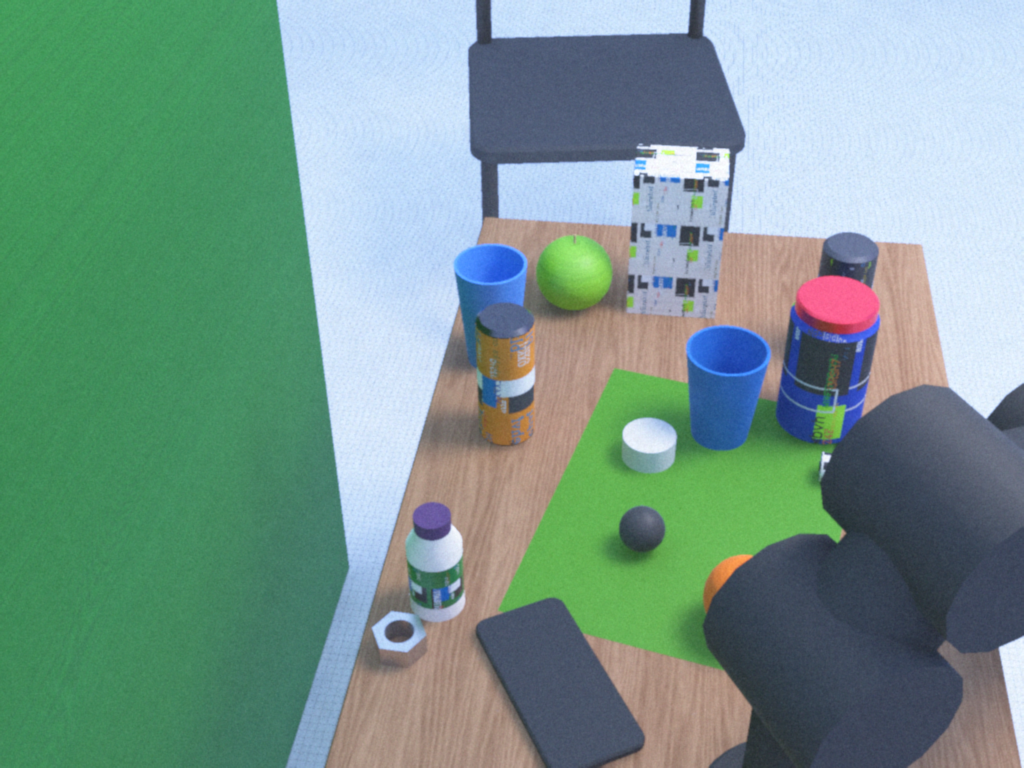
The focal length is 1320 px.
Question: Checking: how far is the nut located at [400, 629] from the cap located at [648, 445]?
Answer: about 295 mm

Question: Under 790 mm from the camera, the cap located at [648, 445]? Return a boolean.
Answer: false

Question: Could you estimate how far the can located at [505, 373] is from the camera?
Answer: about 1190 mm

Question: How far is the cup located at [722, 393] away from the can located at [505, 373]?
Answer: about 195 mm

